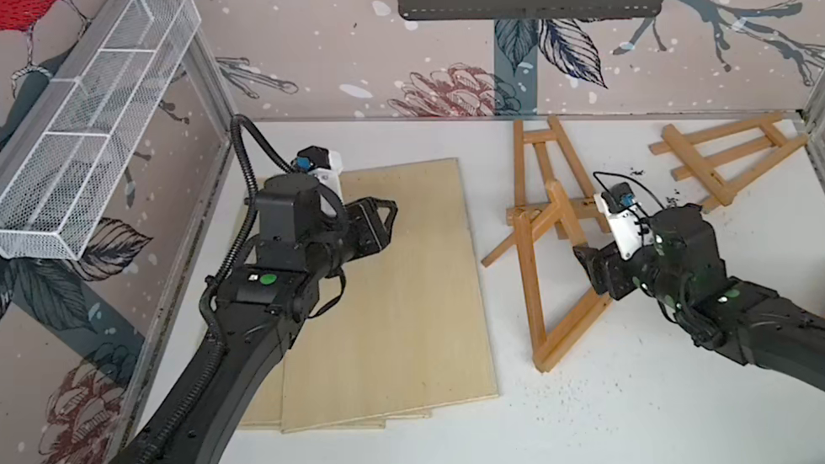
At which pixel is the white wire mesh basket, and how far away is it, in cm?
(53, 199), 72.0 cm
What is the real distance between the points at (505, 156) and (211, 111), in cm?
59.1
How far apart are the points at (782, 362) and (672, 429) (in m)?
0.294
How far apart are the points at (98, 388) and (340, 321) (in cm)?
34.4
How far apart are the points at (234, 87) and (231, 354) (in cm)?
82.2
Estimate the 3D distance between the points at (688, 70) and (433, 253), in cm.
61.6
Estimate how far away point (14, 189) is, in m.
0.675
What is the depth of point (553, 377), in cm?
89.3
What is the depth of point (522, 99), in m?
1.242
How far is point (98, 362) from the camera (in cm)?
87.0
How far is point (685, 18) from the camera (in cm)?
110.7
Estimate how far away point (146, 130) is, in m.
0.802
